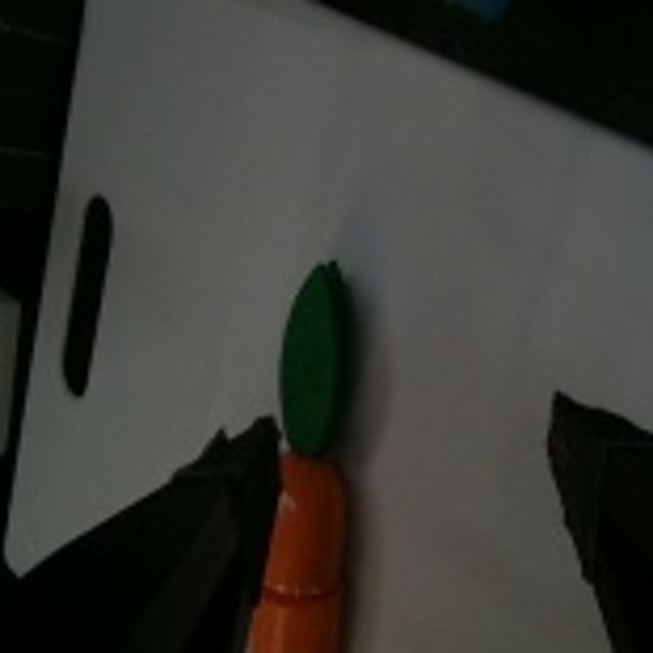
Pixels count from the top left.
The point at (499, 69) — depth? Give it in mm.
approx. 266 millimetres
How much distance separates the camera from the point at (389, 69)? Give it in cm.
approx. 29.1 centimetres
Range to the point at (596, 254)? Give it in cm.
approx. 23.8 centimetres
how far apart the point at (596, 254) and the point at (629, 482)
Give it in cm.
approx. 14.8 centimetres
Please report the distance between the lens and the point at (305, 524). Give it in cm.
approx. 27.7 centimetres
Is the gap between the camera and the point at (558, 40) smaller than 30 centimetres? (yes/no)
yes
